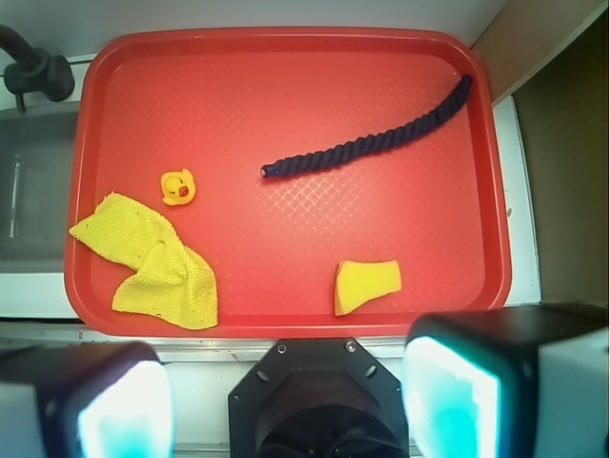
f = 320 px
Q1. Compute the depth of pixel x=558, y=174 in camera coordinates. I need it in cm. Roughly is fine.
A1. Roughly 30 cm from the viewpoint.

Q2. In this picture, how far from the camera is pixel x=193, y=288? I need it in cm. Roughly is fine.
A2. Pixel x=193, y=288 sits about 27 cm away.

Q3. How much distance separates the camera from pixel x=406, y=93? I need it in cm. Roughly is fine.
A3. About 32 cm.

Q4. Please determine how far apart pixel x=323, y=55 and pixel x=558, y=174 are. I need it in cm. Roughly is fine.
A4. Estimated: 27 cm.

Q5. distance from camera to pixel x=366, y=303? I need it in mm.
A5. Close to 297 mm.

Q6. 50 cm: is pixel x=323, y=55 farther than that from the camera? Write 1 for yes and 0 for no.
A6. 0

